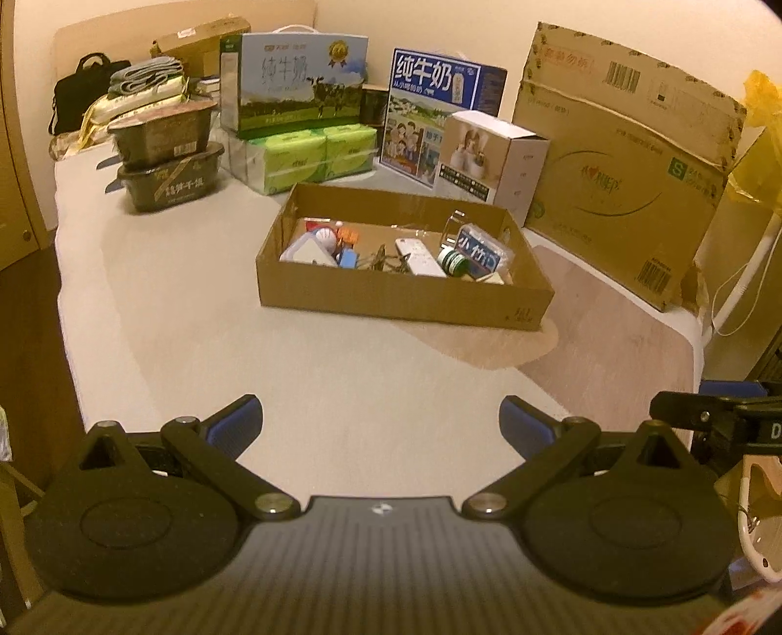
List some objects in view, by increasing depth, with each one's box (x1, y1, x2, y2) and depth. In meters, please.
shallow cardboard box: [256, 184, 554, 330]; 0.402 m
large cardboard box: [513, 24, 746, 309]; 0.433 m
white remote control: [395, 238, 447, 277]; 0.459 m
black plastic food container: [108, 100, 217, 170]; 0.462 m
large cardboard box: [434, 111, 548, 227]; 0.517 m
blue milk carton box: [220, 32, 368, 139]; 0.540 m
black plastic food container: [117, 142, 224, 212]; 0.557 m
green tissue pack: [229, 124, 376, 195]; 0.578 m
blue milk carton box: [381, 48, 507, 187]; 0.622 m
folded gray cloth: [108, 56, 183, 98]; 0.792 m
shallow cardboard box: [151, 17, 251, 77]; 1.004 m

